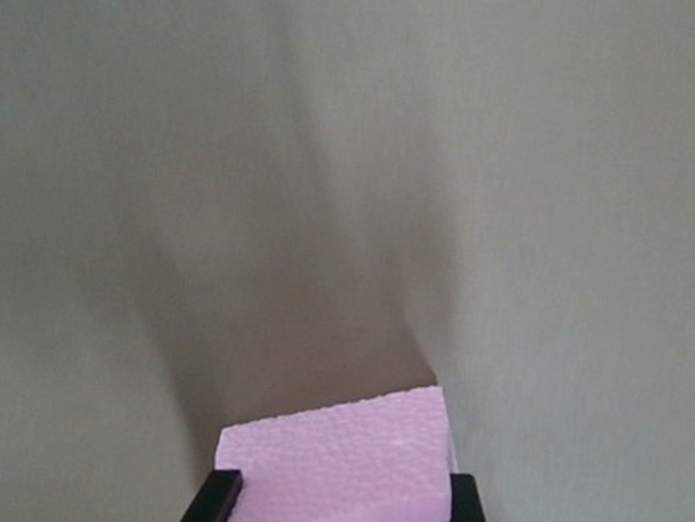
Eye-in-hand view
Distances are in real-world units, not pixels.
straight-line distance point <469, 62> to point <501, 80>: 0.9 cm.
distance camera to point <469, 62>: 17.5 cm.
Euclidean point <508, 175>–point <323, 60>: 5.6 cm.
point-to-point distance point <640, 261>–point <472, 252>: 4.6 cm.
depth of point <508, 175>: 18.0 cm.
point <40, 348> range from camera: 18.6 cm.
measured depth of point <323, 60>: 17.5 cm.
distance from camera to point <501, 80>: 17.6 cm.
